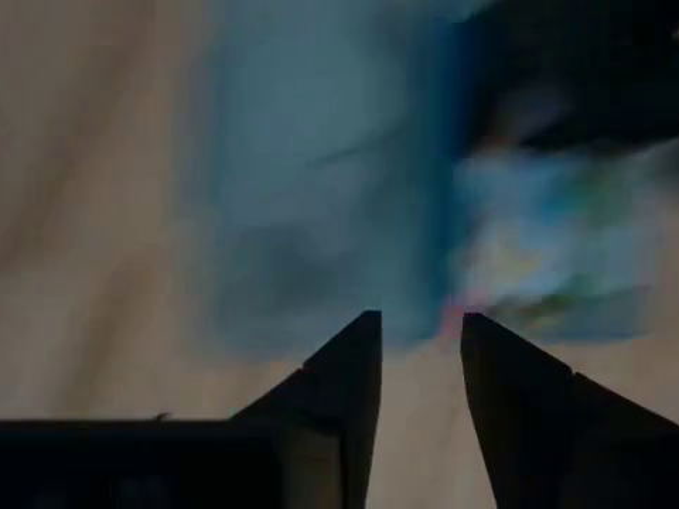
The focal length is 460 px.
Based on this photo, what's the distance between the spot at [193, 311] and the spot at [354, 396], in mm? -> 209 millimeters
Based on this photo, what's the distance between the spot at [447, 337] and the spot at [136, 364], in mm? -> 176 millimeters
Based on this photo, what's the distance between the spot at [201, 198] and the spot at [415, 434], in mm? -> 186 millimeters
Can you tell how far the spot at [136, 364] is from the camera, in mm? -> 254 millimeters
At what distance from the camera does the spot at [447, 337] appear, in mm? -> 277 millimeters
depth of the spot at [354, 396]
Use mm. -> 65 millimeters
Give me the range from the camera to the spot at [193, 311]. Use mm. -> 257 millimeters
